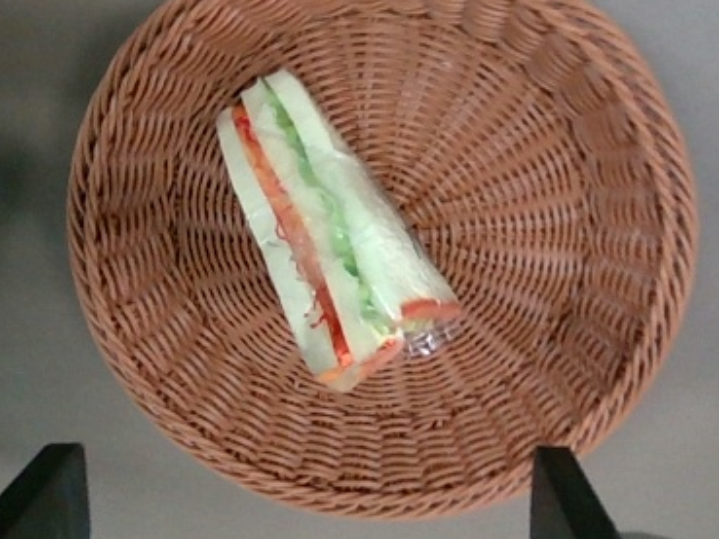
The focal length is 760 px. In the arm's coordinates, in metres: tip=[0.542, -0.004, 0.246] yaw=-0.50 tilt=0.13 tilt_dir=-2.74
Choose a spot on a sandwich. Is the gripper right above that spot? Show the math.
Sandwich: pixel (326, 236)
Where the gripper would land: (365, 256)
Offset right in the image ≈ -0.017 m
Offset up in the image ≈ 0.004 m
Image right, in the arm's axes = (cos(yaw), sin(yaw)) = (cos(-0.50), sin(-0.50)) = (0.878, -0.479)
Image up, in the arm's axes = (-sin(yaw), cos(yaw)) = (0.479, 0.878)
Move = offset right × image right + offset up × image up = -0.017 × (0.878, -0.479) + 0.004 × (0.479, 0.878) = (-0.013, 0.012) m
Target = tip + move = (0.542, -0.004) + (-0.013, 0.012) = (0.529, 0.008) m
Distance to move = √((-0.013)² + 0.012²) = 0.018 m
Lined up (within 0.02 m)? 0.018 < 0.02, so yes
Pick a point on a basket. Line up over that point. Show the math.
Basket: pixel (562, 125)
Where the gripper would land: (365, 256)
Offset right in the image ≈ 0.089 m
Offset up in the image ≈ 0.037 m
Image right, in the arm's axes = (cos(yaw), sin(yaw)) = (cos(-0.50), sin(-0.50)) = (0.878, -0.479)
Image up, in the arm's axes = (-sin(yaw), cos(yaw)) = (0.479, 0.878)
Move = offset right × image right + offset up × image up = 0.089 × (0.878, -0.479) + 0.037 × (0.479, 0.878) = (0.096, -0.010) m
Target = tip + move = (0.542, -0.004) + (0.096, -0.010) = (0.638, -0.014) m
Distance to move = √(0.096² + (-0.010)²) = 0.097 m
Already lined up (within 0.02 m)? 0.097 ≥ 0.02, so no
